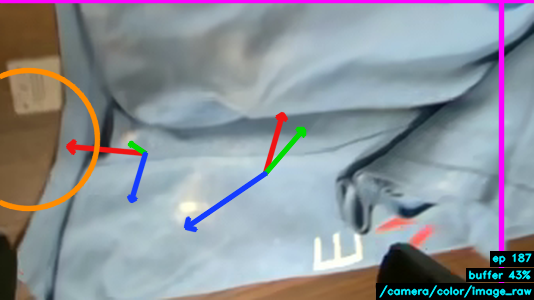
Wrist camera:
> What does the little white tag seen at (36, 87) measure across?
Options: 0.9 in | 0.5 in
0.9 in
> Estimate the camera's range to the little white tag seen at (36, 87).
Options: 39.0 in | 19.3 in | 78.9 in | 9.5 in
9.5 in
